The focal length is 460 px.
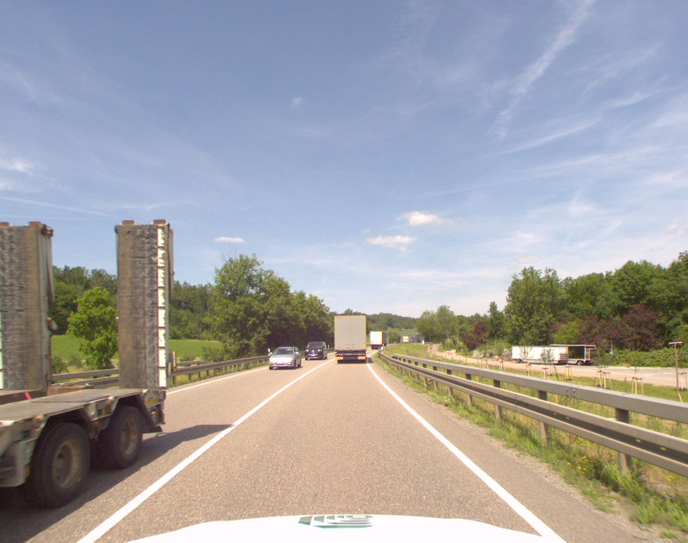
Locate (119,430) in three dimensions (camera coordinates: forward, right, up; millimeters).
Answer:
(5270, -2761, -1911)

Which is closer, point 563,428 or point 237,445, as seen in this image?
point 563,428

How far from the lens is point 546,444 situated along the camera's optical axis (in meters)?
6.30

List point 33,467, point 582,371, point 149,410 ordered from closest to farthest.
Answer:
point 33,467, point 149,410, point 582,371

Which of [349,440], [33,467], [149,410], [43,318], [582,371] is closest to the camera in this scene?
[33,467]

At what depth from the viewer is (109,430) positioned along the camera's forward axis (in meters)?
5.12

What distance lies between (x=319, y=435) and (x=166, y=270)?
3.79 meters

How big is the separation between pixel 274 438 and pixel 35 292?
15.6ft

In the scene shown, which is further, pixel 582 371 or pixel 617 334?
pixel 617 334

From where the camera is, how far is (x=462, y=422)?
8.77 metres

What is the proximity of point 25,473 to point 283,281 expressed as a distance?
59.3 meters

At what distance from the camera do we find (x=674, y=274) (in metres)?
76.0

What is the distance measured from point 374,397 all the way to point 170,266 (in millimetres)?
7472

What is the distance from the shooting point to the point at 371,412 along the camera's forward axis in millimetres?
10087

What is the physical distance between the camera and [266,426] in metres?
8.35

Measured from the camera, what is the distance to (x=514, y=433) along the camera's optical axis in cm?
719

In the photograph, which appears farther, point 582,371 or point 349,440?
point 582,371

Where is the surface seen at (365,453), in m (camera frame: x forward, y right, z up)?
(6.05, 0.29, -2.48)

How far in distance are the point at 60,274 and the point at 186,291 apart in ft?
6.97

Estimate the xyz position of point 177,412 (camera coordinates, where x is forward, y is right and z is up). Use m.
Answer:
(7.21, -2.77, -2.30)

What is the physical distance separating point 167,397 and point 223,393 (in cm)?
829

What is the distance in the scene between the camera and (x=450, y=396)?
12.4 metres

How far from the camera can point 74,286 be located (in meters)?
7.74
